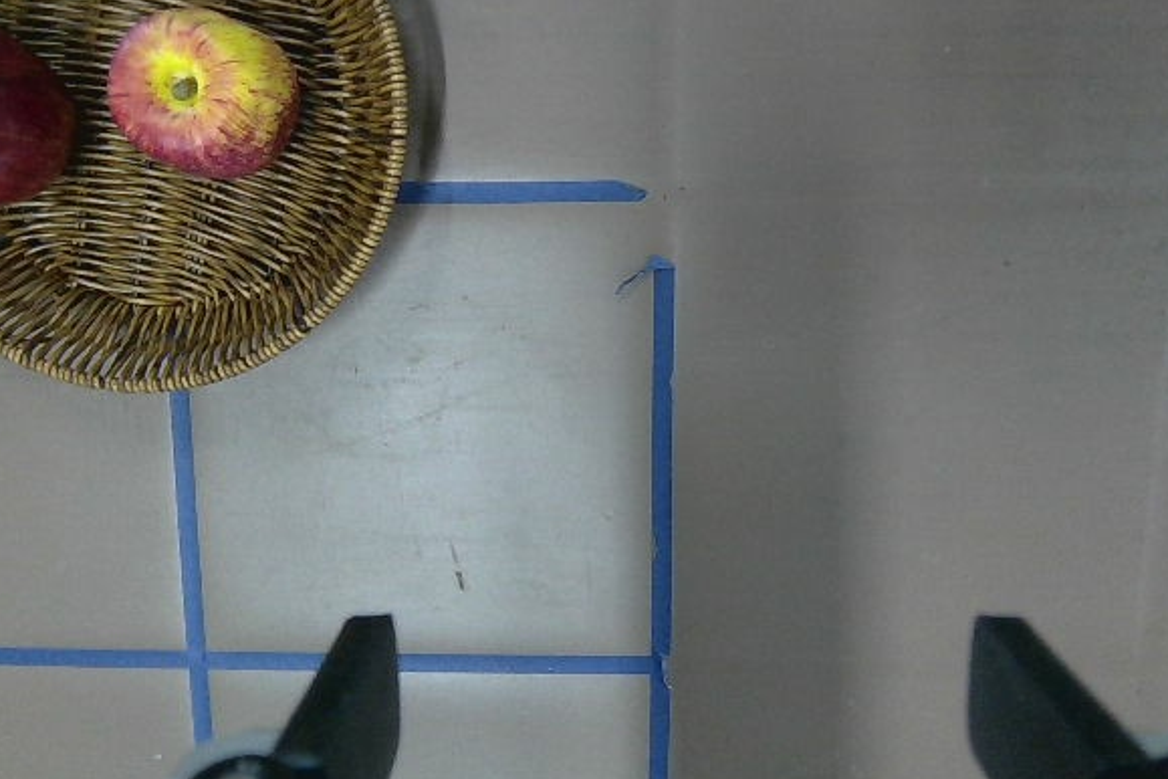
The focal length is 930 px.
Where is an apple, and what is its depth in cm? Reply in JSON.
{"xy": [202, 87], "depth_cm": 36.9}
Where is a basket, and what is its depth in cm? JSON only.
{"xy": [144, 275], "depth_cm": 44.3}
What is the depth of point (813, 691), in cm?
46.9
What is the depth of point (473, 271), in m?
0.45
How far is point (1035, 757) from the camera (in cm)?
12.3
